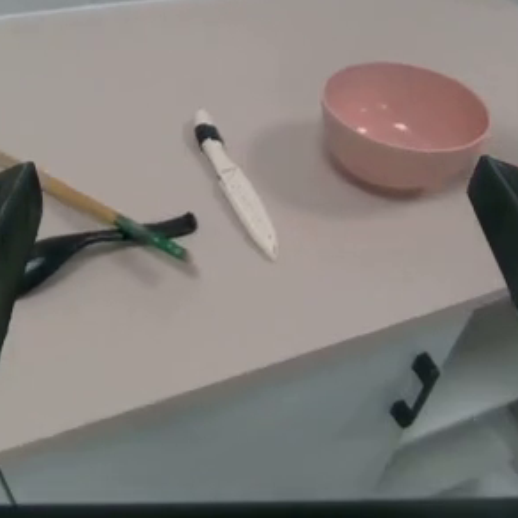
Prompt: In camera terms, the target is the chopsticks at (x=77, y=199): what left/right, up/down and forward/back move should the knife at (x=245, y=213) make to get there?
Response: Left by 140 millimetres, then up by 12 millimetres, then back by 11 millimetres.

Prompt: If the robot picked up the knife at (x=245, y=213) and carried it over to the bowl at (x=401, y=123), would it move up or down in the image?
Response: Up.

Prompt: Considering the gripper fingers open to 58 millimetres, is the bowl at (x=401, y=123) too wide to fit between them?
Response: Yes.

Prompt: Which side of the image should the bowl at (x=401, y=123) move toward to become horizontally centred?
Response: Left.

